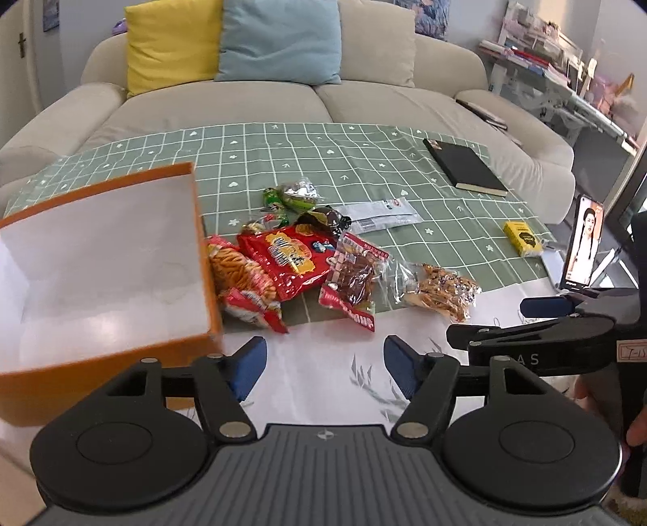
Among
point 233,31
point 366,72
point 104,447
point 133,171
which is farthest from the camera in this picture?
point 366,72

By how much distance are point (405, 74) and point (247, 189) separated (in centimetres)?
99.6

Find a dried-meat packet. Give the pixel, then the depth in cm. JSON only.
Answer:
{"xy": [354, 279], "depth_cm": 33.6}

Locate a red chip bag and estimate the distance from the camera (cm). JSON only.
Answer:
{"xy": [289, 259], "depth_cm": 32.1}

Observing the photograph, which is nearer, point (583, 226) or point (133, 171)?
point (583, 226)

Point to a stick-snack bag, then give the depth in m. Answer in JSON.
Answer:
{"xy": [243, 287], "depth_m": 0.275}

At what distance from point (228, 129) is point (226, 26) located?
0.561 meters

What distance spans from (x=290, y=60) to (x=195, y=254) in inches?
33.64

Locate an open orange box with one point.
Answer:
(204, 259)

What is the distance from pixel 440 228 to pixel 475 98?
3.689ft

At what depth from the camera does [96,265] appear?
313 millimetres

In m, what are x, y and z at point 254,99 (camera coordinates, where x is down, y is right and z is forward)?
(-0.482, -0.198, 0.739)

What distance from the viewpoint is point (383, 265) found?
1.247 ft

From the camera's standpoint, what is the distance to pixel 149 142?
0.554 m

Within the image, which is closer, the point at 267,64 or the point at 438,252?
the point at 438,252

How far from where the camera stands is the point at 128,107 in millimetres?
709

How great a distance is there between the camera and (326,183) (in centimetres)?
49.4

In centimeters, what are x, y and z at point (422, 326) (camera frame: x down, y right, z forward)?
(6.2, 11.1, 32.7)

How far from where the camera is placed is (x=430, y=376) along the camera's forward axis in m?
0.085

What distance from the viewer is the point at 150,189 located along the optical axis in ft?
0.936

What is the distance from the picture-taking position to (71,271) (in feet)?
0.987
